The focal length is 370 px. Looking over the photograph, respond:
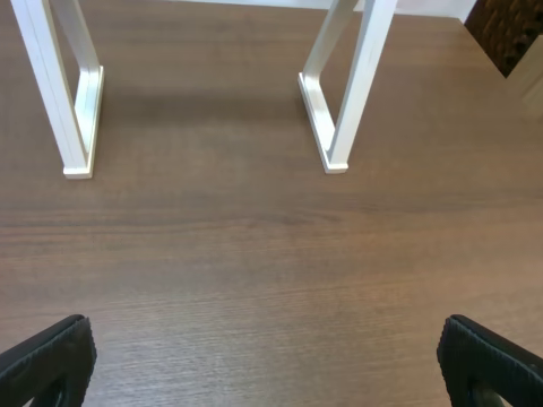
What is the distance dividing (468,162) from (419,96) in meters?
0.126

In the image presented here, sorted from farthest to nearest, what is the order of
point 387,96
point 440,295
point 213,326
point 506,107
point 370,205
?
point 506,107, point 387,96, point 370,205, point 440,295, point 213,326

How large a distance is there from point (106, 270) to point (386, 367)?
265mm

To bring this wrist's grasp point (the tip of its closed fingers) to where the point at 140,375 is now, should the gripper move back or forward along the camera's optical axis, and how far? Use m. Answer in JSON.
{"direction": "forward", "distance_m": 0.192}

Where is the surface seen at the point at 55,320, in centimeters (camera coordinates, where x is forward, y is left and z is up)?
(30.2, 17.9, -9.7)

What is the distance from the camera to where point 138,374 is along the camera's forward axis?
0.953 ft

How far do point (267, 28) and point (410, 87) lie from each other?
236 millimetres

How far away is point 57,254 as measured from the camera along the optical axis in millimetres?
332

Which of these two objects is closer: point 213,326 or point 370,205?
point 213,326

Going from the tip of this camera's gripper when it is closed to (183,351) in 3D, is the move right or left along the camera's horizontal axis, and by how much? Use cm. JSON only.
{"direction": "left", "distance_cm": 7.2}

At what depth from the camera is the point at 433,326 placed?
0.355 meters

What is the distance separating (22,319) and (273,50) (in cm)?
45.8

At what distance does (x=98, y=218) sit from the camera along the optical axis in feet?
1.176

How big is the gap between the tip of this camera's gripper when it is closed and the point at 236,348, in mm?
236

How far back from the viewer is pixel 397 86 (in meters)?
0.550

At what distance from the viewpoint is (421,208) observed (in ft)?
1.416

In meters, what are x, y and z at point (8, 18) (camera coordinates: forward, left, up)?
(0.491, 0.353, 0.249)

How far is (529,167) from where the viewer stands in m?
0.502

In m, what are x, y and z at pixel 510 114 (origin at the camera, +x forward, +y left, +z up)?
(0.560, -0.360, 0.134)

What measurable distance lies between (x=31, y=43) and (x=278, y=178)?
257 mm

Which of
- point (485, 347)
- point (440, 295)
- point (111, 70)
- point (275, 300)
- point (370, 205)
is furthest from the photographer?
point (111, 70)

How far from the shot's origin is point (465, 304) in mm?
373

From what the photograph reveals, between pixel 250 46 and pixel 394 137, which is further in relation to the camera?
pixel 250 46

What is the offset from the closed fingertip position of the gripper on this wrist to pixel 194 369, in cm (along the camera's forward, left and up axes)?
(20.1, 6.2, -10.4)

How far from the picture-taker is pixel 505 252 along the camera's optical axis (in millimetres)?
417

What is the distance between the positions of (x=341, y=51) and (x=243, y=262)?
388mm

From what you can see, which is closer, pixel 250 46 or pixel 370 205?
pixel 370 205
